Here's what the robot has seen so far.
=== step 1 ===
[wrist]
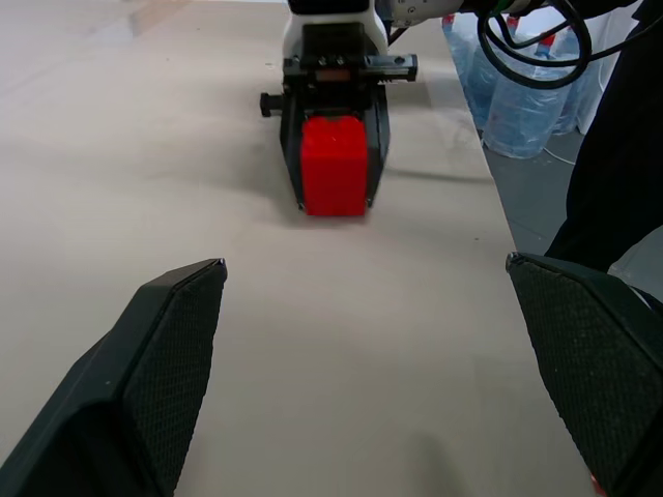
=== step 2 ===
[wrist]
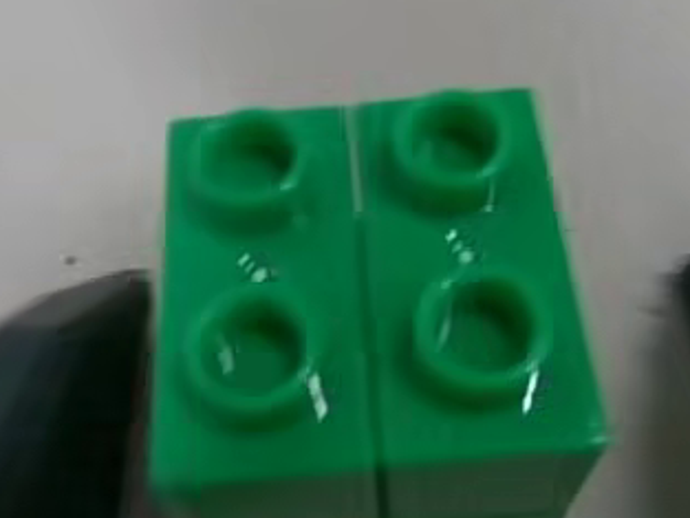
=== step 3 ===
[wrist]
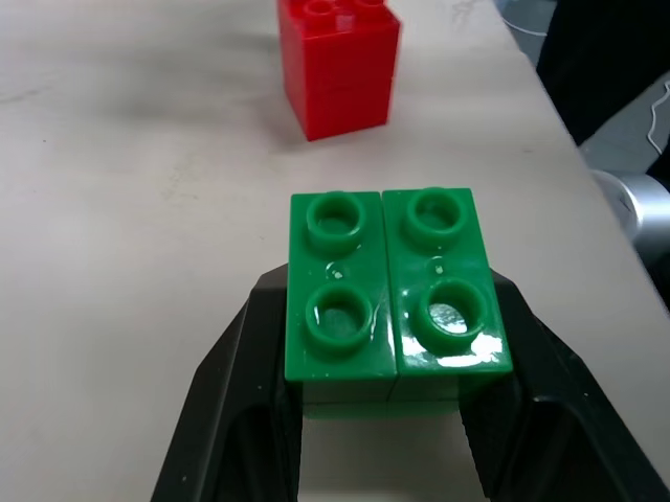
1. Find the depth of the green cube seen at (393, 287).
Approximately 68mm.
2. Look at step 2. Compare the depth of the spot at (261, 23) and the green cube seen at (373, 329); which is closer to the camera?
The green cube seen at (373, 329).
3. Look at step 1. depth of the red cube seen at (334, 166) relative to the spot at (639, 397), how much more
Approximately 136mm.
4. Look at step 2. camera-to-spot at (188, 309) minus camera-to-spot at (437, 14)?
Approximately -48mm.
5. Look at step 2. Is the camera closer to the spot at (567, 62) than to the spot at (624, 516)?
No.
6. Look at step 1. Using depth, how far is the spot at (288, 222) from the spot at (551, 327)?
Approximately 150mm.
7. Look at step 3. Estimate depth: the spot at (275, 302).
Approximately 76mm.
